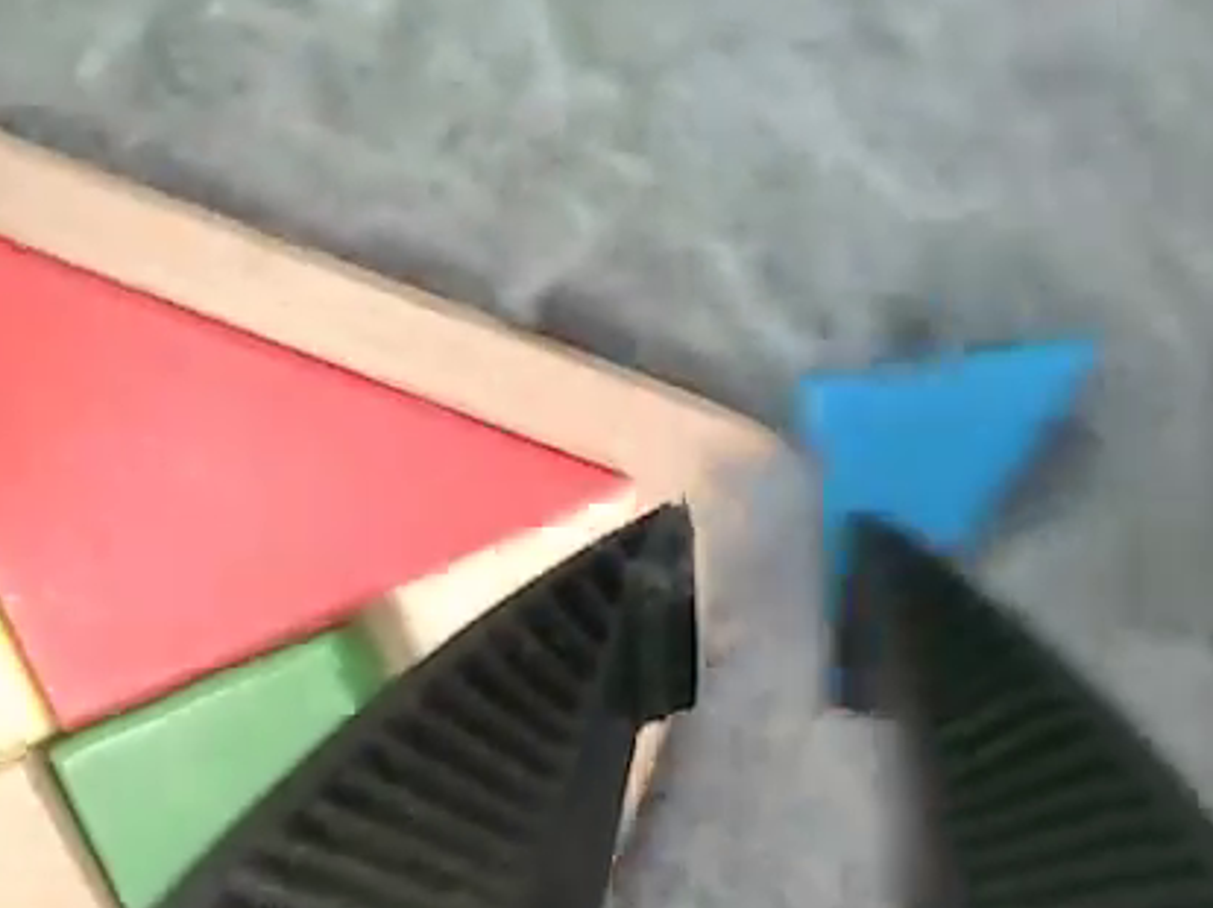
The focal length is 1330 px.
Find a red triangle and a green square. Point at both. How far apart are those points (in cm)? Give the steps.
Red triangle: at (174, 493), depth ≈ 14.6 cm
Green square: at (162, 777), depth ≈ 14.8 cm
Gap in the image plane ≈ 3.2 cm
Depth gap = 14.8 - 14.6 = 0.2 cm
Distance = sqrt(gap in the image plane^2 + depth gap^2) = sqrt(3.2^2 + 0.2^2) = 3.2 cm
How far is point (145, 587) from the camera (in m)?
0.15
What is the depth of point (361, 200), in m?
0.15
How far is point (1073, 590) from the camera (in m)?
0.16
